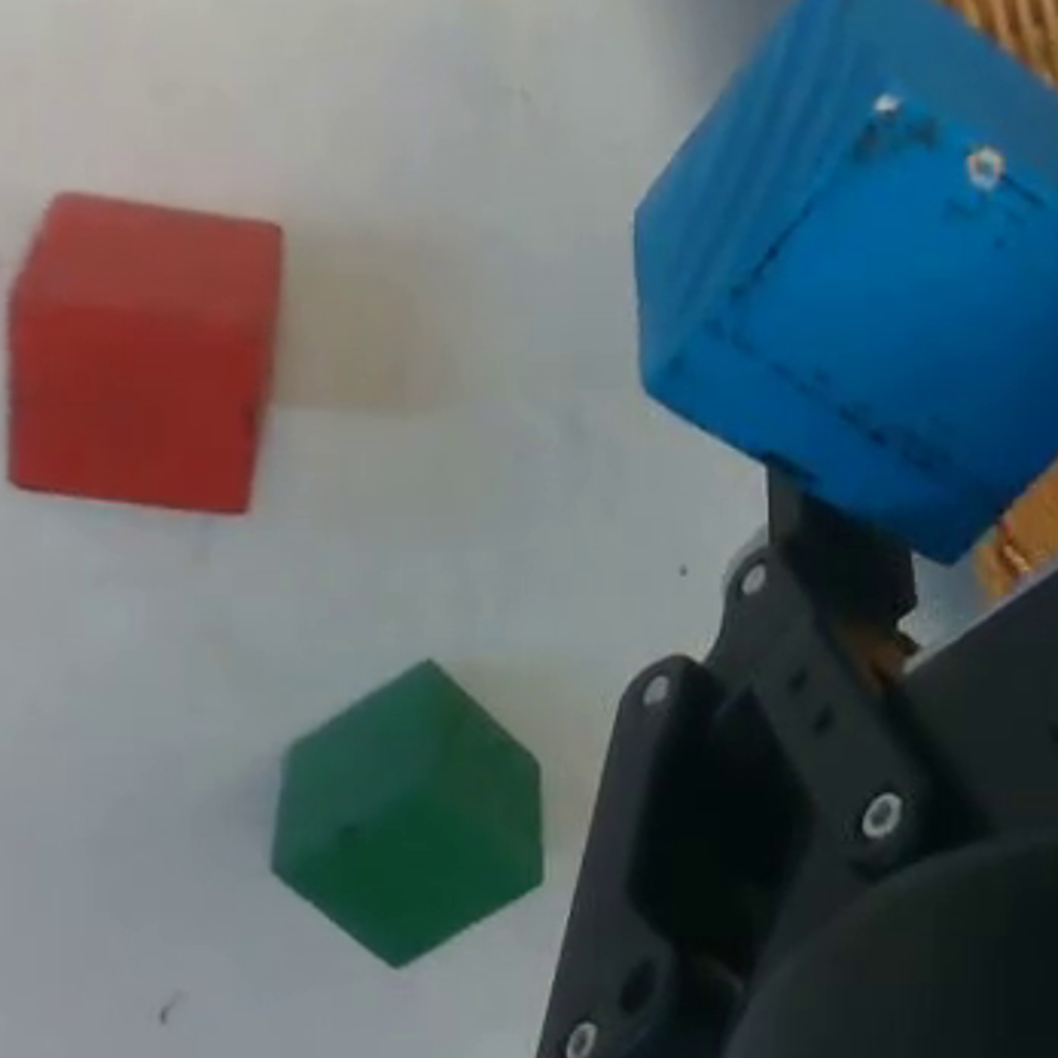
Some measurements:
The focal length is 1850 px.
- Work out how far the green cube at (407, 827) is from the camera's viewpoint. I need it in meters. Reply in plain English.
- From where the picture was taken, the green cube at (407, 827) is about 0.464 m away.
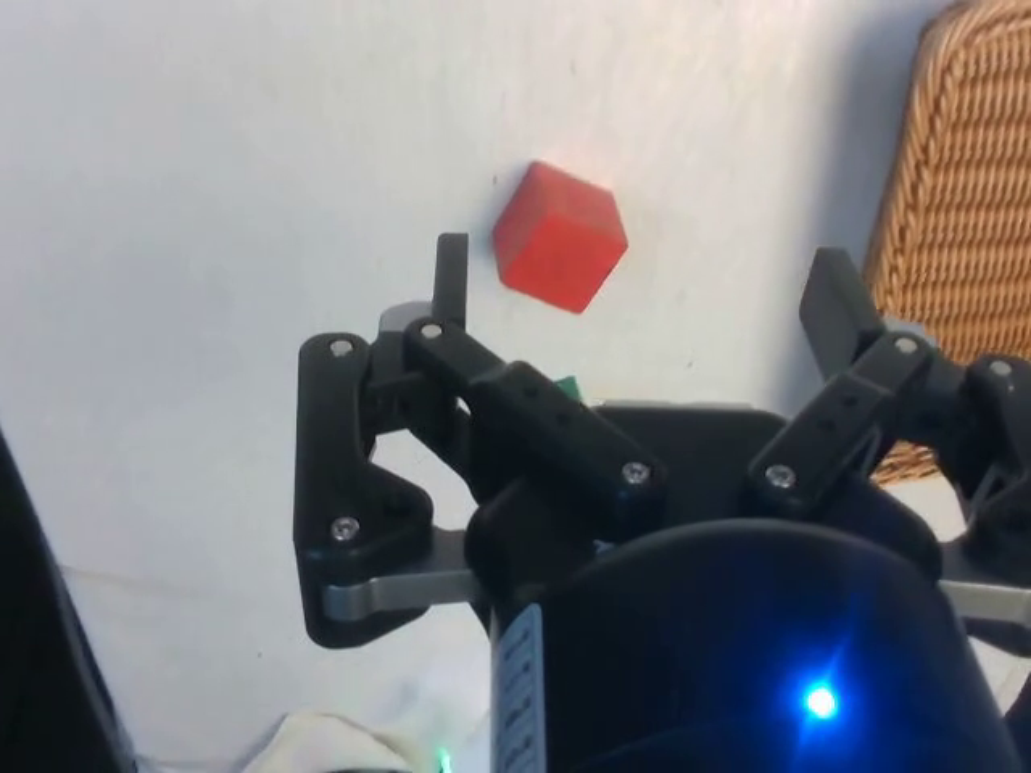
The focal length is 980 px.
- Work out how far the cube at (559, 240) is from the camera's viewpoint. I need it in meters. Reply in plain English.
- From where the picture was taken, the cube at (559, 240) is about 0.479 m away.
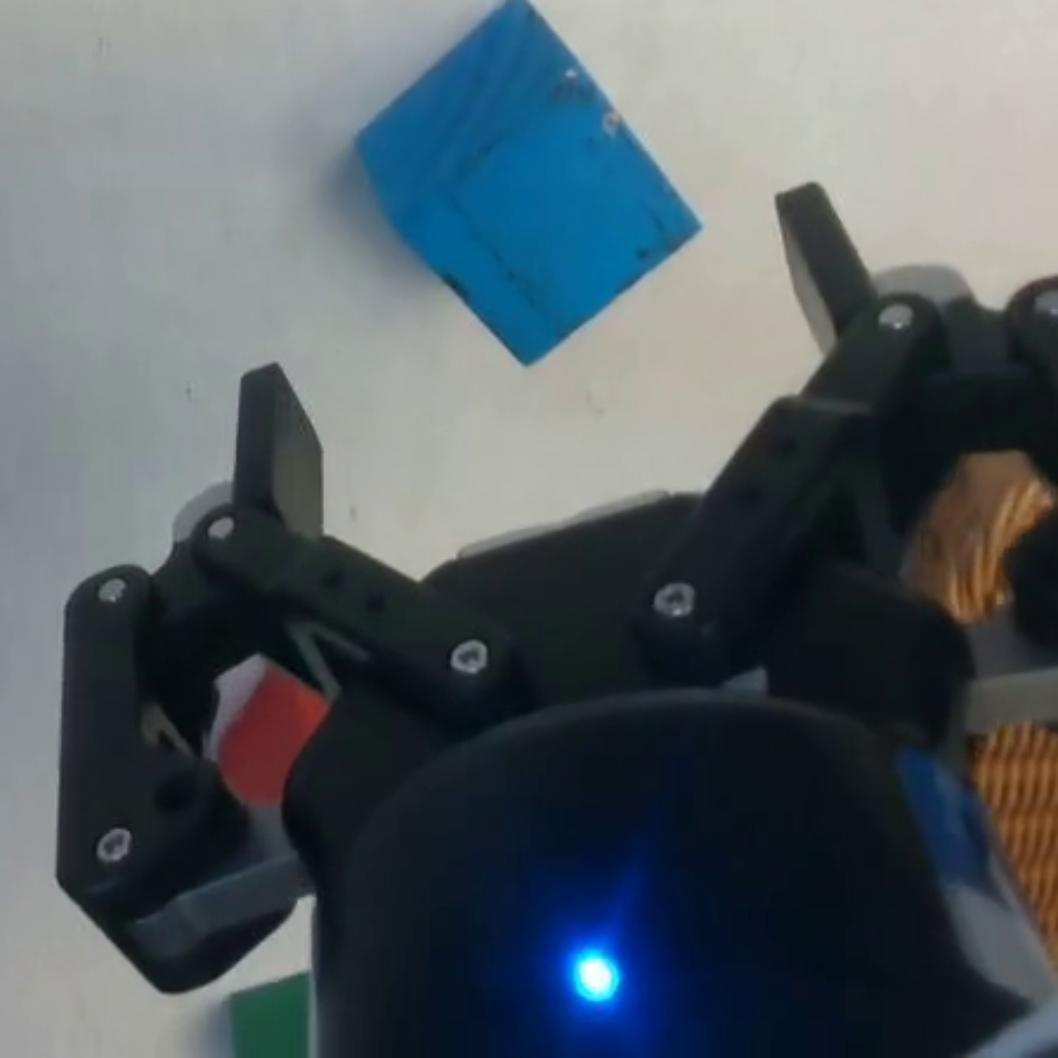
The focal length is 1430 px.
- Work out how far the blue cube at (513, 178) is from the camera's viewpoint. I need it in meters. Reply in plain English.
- From where the picture was taken, the blue cube at (513, 178) is about 0.292 m away.
